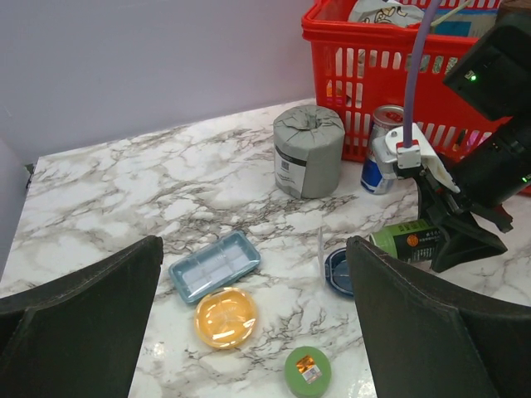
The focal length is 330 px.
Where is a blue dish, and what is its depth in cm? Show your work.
Location: (227, 259)
Edge pixels: (176, 287), (253, 246)
Apparent span = sqrt((253 - 176)**2 + (287 - 246)**2) = 87 px
Real span ~ 11.6 cm
Depth = focal length * real span / apparent span = 330 * 11.6 / 87 = 44.0 cm
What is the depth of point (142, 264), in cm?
12.6
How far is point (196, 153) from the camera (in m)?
0.637
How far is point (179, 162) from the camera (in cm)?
62.4
